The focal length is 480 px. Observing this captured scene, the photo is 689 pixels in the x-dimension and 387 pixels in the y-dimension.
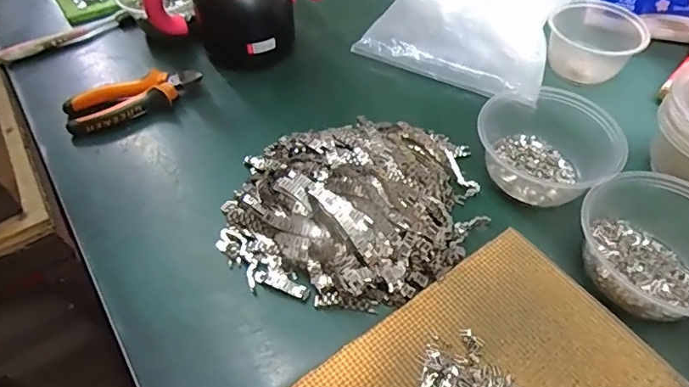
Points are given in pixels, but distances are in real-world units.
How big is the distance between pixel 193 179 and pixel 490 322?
321 millimetres

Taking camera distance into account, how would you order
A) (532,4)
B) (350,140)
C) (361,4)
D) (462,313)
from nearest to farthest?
(462,313)
(350,140)
(532,4)
(361,4)

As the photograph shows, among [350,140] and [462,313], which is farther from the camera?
[350,140]

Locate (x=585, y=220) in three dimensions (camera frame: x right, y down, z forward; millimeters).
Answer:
(203, 23, 397)

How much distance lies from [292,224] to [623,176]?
0.293 meters

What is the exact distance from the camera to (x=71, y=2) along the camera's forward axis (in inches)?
25.98

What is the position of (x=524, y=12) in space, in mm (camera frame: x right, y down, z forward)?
(237, -238, 619)

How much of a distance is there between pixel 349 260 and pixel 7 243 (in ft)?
1.065

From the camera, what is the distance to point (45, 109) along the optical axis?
1.861 ft

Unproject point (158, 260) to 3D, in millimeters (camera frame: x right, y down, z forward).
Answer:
(-167, 61, 430)

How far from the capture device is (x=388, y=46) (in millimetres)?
594

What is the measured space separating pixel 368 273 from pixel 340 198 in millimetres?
69

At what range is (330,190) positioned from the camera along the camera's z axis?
1.378 ft

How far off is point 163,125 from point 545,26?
18.91 inches

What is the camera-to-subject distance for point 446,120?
607mm

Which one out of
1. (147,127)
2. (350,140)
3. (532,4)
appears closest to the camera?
(350,140)

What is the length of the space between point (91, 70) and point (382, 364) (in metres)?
0.506

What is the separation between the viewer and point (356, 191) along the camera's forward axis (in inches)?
16.09

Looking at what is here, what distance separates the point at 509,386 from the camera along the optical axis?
35.2 centimetres

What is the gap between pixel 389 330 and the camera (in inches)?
15.04

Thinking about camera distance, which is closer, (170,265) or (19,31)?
(170,265)

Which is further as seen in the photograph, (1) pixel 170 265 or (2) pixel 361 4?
(2) pixel 361 4

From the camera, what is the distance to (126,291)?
0.416 m
